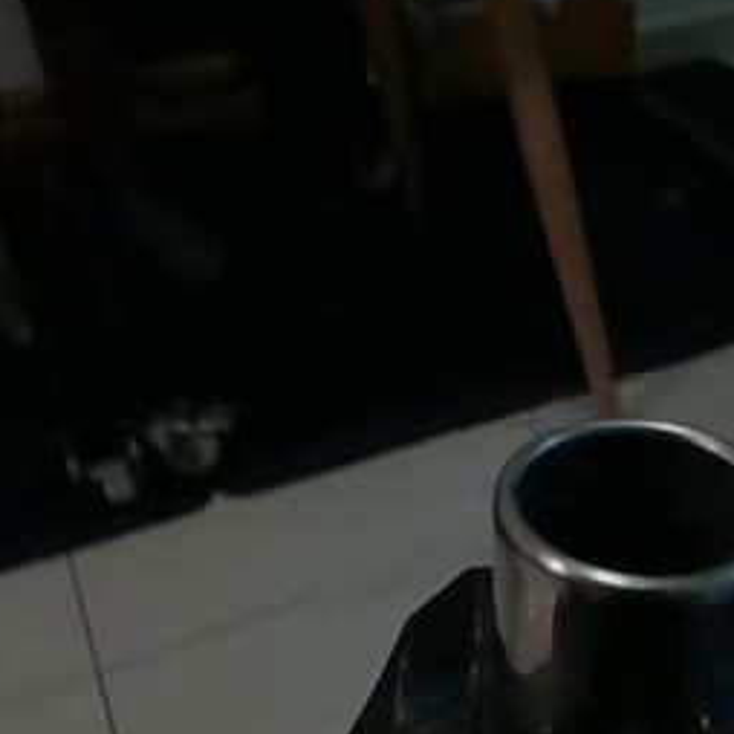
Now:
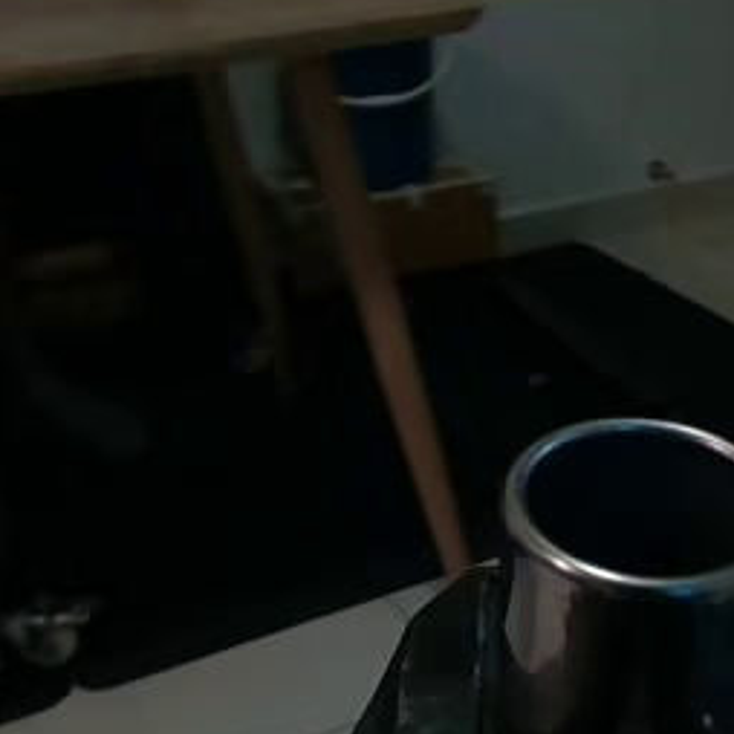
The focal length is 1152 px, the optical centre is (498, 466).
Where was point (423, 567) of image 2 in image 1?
[565, 382]
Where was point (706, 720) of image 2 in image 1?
on the gripper
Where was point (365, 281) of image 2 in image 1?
[518, 68]
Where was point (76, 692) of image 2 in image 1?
[217, 498]
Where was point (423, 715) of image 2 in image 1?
on the gripper
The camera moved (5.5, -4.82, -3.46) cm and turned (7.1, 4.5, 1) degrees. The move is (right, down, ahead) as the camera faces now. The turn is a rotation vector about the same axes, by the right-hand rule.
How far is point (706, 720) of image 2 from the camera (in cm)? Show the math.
Same point in image 1: it moves with the camera, so can't triangulate
Depth ≈ 7.2 cm
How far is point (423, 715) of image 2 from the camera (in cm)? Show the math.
Same point in image 1: it moves with the camera, so can't triangulate
Depth ≈ 7.5 cm
